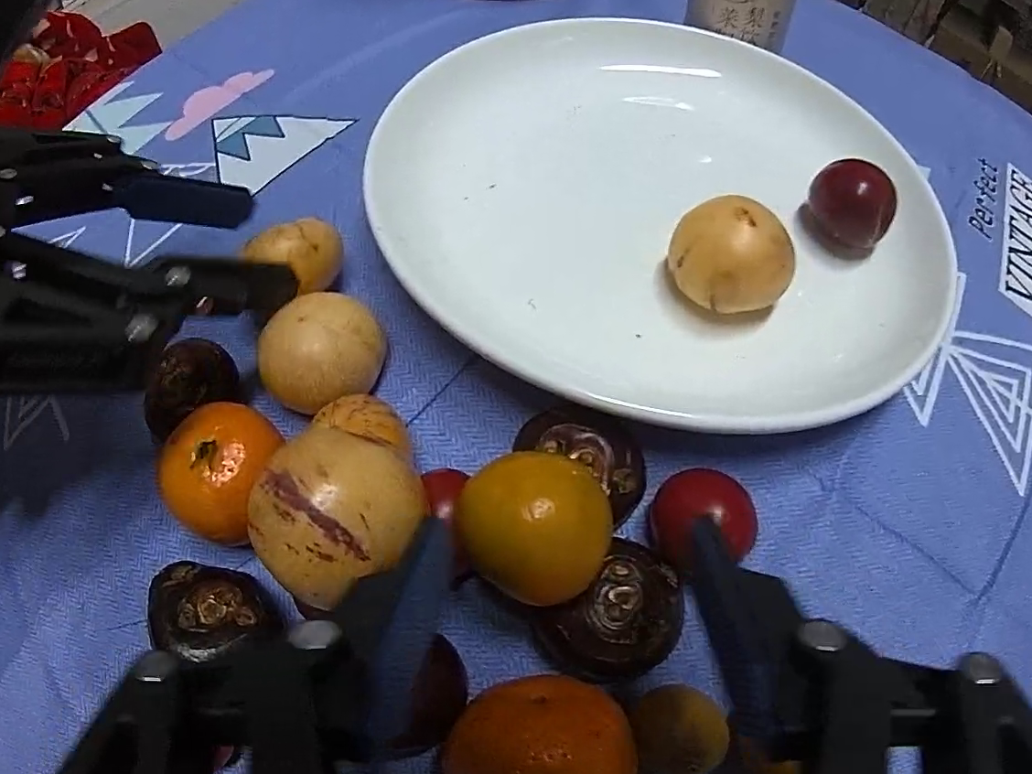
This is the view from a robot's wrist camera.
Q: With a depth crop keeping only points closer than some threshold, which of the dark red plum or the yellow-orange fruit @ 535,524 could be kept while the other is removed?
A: the yellow-orange fruit
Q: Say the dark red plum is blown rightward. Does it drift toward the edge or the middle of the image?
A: the edge
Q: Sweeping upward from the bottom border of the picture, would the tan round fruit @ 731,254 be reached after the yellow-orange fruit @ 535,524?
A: yes
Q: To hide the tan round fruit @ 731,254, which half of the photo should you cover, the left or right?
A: right
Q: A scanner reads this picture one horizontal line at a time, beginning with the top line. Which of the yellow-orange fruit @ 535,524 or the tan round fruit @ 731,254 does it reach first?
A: the tan round fruit
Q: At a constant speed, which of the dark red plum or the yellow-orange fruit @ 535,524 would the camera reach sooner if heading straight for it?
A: the yellow-orange fruit
